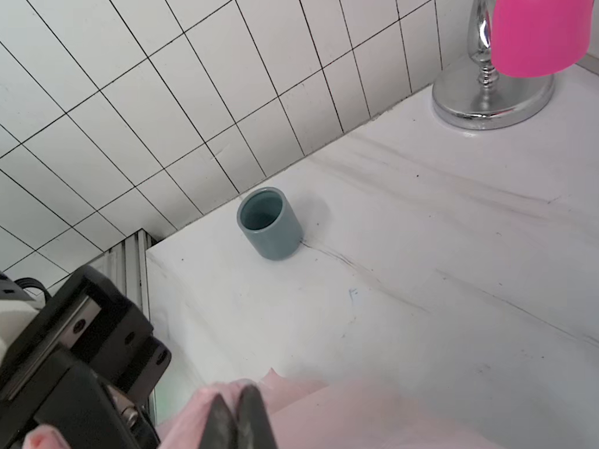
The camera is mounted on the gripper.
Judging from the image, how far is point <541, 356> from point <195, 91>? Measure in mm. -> 510 millimetres.
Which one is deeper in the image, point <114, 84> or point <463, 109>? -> Point <463, 109>.
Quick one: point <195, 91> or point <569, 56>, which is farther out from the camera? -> Point <195, 91>.
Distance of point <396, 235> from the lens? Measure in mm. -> 540 millimetres.
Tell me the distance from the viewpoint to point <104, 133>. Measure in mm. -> 548 millimetres.
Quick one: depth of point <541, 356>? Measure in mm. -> 426 millimetres.
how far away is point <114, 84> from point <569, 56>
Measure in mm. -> 536 millimetres.
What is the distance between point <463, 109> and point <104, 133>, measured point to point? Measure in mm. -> 530 millimetres.
